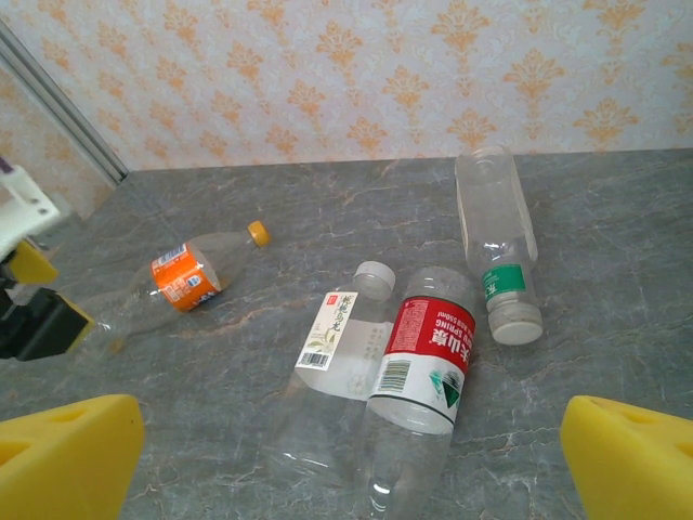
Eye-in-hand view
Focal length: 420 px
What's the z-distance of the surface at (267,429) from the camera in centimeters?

38.1 cm

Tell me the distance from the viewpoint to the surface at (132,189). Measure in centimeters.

77.6 cm

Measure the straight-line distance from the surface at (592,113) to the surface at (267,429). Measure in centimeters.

46.3 cm

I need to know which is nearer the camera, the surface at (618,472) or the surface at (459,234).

The surface at (618,472)

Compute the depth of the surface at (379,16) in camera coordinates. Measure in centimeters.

45.7 cm

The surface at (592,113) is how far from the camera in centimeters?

45.3 cm

